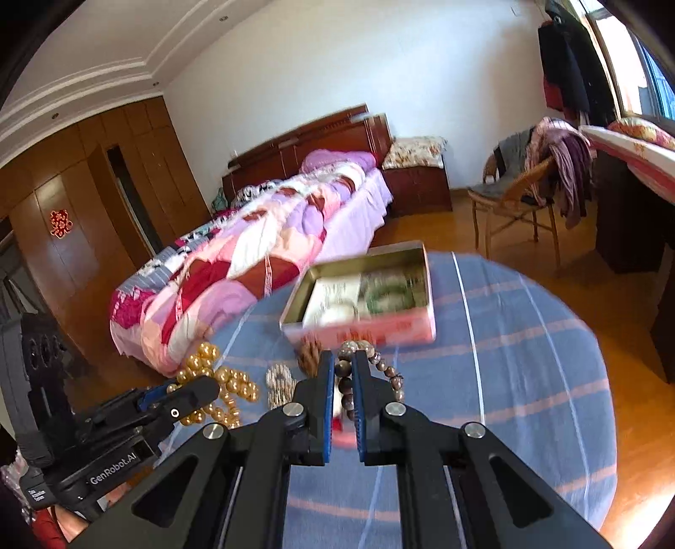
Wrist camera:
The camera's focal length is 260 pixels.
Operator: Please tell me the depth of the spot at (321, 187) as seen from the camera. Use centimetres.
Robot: The depth is 130.8 cm.
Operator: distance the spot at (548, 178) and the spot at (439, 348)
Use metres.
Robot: Around 1.022 m.
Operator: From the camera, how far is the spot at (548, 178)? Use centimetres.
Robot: About 73.8 cm.
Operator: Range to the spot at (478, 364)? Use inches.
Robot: Depth: 9.4 in.
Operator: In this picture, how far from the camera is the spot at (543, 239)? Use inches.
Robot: About 49.3 in from the camera.
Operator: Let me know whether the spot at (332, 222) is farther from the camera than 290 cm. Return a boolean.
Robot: False
